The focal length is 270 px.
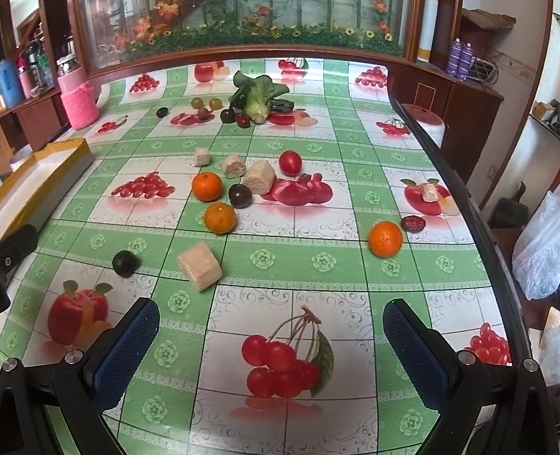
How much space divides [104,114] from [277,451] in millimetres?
720

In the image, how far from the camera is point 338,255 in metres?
0.252

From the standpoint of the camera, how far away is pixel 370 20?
3.260 feet

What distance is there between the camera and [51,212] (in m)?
0.277

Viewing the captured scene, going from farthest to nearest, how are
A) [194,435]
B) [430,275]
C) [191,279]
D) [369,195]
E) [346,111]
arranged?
1. [346,111]
2. [369,195]
3. [430,275]
4. [191,279]
5. [194,435]

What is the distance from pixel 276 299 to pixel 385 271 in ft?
0.349

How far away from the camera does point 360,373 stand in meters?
0.175

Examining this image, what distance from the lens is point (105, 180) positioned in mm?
327

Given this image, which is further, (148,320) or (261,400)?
(261,400)

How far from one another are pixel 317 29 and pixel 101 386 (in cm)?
143.8

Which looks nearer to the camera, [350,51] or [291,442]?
[291,442]

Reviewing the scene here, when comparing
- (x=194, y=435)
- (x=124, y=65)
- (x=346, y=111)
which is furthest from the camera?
(x=124, y=65)

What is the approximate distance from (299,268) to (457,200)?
0.244 m

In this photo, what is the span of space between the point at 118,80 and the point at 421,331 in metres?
0.808

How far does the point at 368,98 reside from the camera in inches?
20.75

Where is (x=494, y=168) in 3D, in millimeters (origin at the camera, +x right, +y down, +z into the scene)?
(1247, -331, 1150)

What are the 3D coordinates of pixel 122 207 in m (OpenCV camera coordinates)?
(-0.193, -0.024, 0.288)

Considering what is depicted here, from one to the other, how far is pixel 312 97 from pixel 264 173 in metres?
0.327

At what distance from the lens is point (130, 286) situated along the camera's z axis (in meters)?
0.218

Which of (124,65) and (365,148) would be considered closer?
(365,148)

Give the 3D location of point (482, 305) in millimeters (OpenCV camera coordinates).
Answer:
(206, 80, 205)

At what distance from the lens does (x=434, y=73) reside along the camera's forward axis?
3.334ft

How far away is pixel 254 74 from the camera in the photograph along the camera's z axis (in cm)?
54.0
